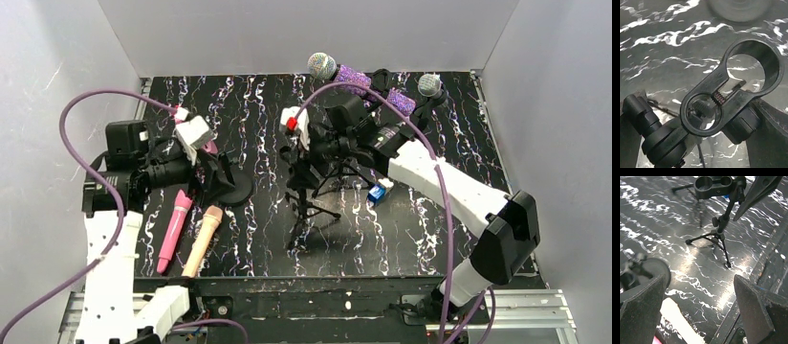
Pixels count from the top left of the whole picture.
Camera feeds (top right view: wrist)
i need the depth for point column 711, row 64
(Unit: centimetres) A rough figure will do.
37 centimetres
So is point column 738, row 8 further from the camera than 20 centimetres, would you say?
Yes
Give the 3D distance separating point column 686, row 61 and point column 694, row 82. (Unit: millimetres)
38 millimetres
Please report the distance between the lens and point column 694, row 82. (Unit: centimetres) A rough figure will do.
37 centimetres
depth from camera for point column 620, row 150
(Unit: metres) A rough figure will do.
0.10 metres
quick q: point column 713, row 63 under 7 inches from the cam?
No
